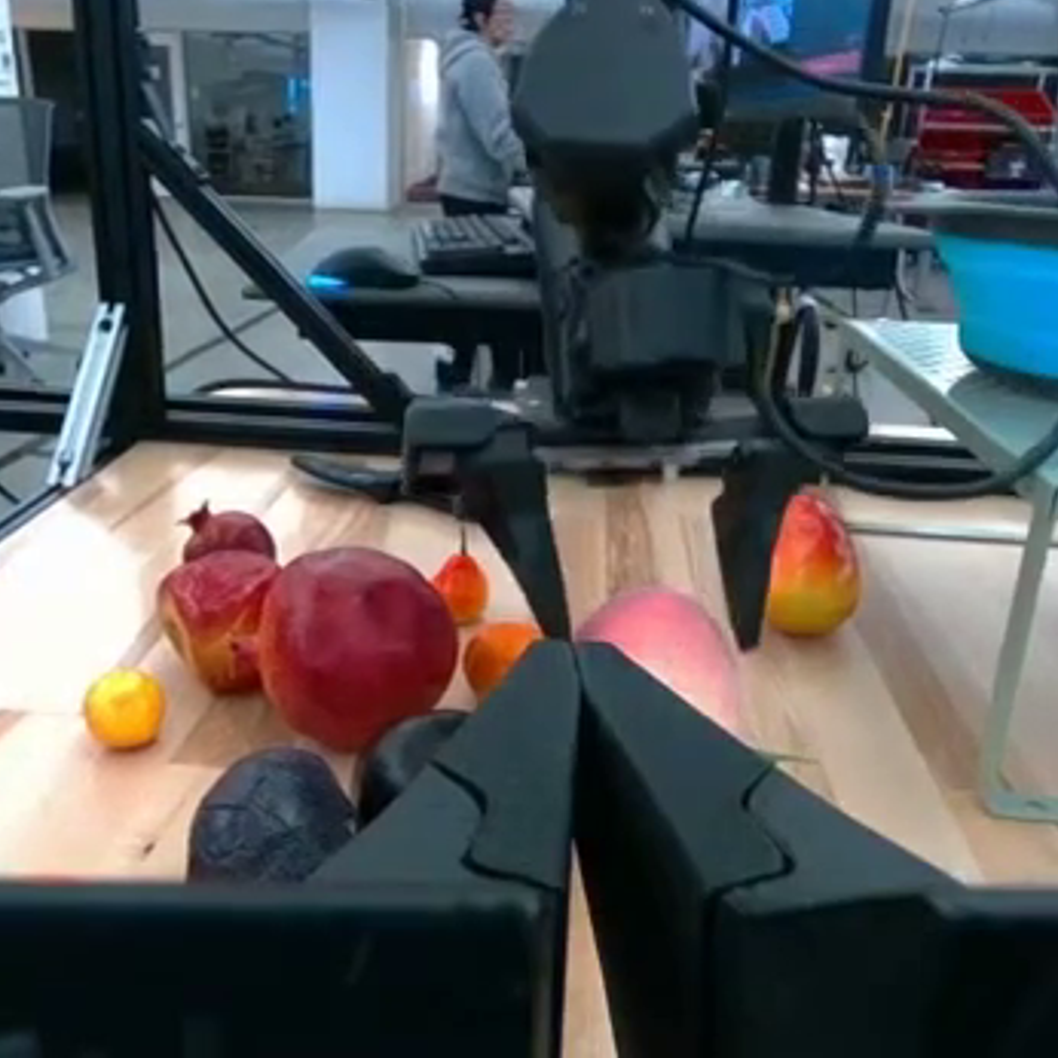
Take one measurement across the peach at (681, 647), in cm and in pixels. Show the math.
True span ≈ 5.7 cm
Endpoints: (609, 603), (742, 684)
Span in pixels = √((742 - 609)² + (684 - 603)²) = 156 px
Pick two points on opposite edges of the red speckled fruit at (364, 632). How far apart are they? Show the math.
True span ≈ 7.6 cm
Endpoints: (268, 690), (436, 590)
Span in pixels = √((436 - 268)² + (690 - 590)²) = 196 px
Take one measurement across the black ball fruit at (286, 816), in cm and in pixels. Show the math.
True span ≈ 4.5 cm
Endpoints: (197, 816), (353, 816)
Span in pixels = 353 - 197 = 156 px
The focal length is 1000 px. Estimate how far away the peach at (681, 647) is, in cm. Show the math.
Depth = focal length · true span / span in pixels = 1000 · 5.7 / 156 = 36.5 cm
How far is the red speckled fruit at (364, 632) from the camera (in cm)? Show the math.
Depth = focal length · true span / span in pixels = 1000 · 7.6 / 196 = 38.8 cm
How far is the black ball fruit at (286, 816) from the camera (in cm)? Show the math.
Depth = focal length · true span / span in pixels = 1000 · 4.5 / 156 = 28.8 cm
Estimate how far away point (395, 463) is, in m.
0.754
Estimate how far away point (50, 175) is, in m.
3.817
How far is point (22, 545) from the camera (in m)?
0.588
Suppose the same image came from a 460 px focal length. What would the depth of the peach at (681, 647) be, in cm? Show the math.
Depth = focal length · true span / span in pixels = 460 · 5.7 / 156 = 16.8 cm
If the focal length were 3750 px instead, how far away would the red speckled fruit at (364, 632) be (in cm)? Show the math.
Depth = focal length · true span / span in pixels = 3750 · 7.6 / 196 = 145.4 cm
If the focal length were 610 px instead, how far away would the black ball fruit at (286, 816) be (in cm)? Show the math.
Depth = focal length · true span / span in pixels = 610 · 4.5 / 156 = 17.6 cm
